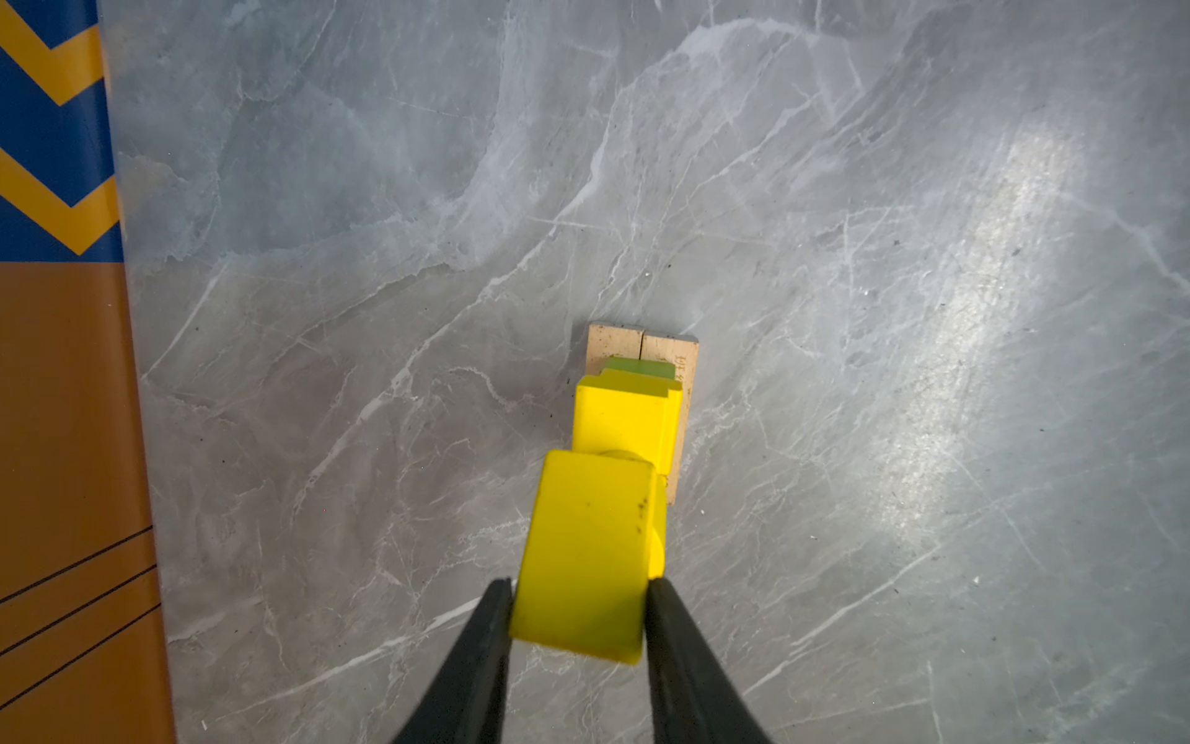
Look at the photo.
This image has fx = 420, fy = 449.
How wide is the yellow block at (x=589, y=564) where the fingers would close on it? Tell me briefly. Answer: That'd be about 0.028m.
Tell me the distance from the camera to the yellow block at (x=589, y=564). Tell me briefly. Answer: Roughly 0.087m from the viewpoint.
